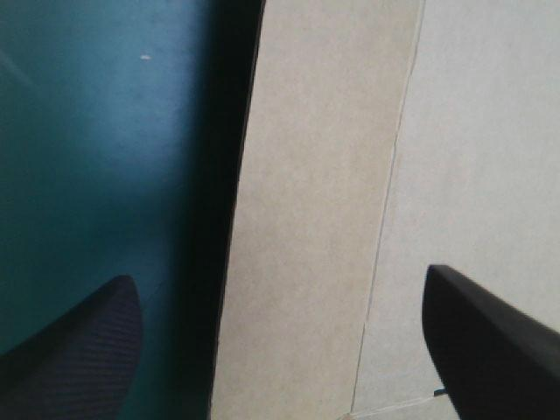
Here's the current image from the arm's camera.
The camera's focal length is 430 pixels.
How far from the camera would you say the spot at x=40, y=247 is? Roughly 159 mm.
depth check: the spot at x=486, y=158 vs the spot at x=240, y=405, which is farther The spot at x=486, y=158.
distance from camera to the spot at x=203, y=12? Roughly 174 mm.
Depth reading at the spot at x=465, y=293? Roughly 98 mm.
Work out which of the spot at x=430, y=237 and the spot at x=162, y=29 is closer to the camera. The spot at x=162, y=29.
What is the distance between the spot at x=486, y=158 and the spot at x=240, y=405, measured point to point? Roughly 196 mm.
